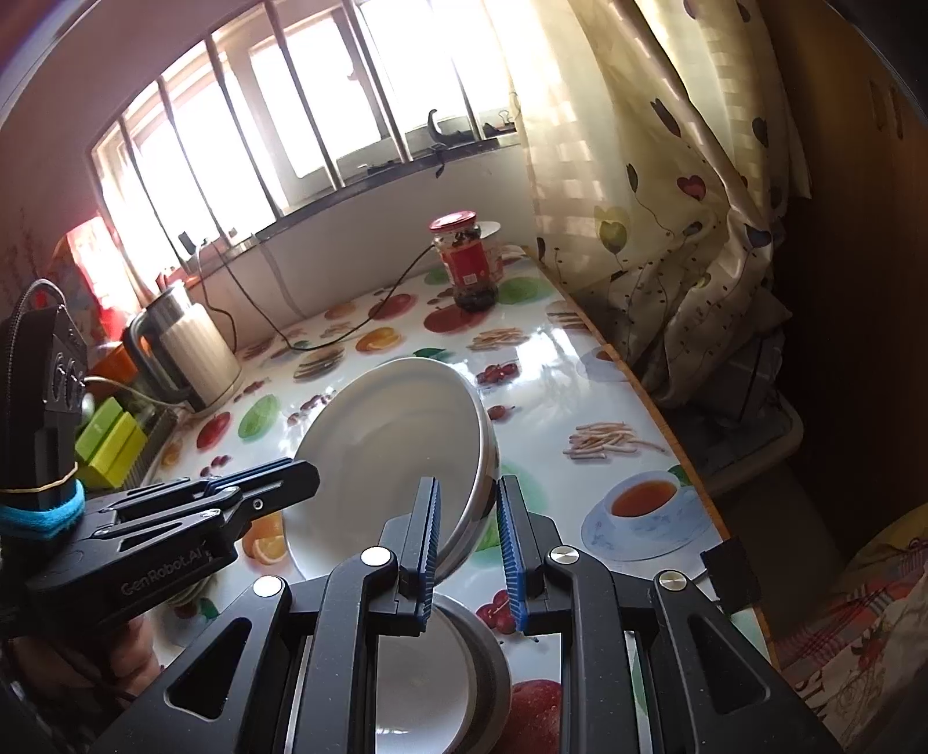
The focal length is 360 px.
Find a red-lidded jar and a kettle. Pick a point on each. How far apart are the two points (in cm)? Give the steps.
Red-lidded jar: at (467, 261), depth ≈ 45.6 cm
Kettle: at (186, 348), depth ≈ 47.7 cm
Gap in the image plane ≈ 49.5 cm
Depth gap = 47.7 - 45.6 = 2.1 cm
Total distance = sqrt(gap in the image plane^2 + depth gap^2) = sqrt(49.5^2 + 2.1^2) = 49.5 cm
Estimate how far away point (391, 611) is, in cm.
6.4
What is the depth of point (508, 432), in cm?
31.7
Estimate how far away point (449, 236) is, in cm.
43.2
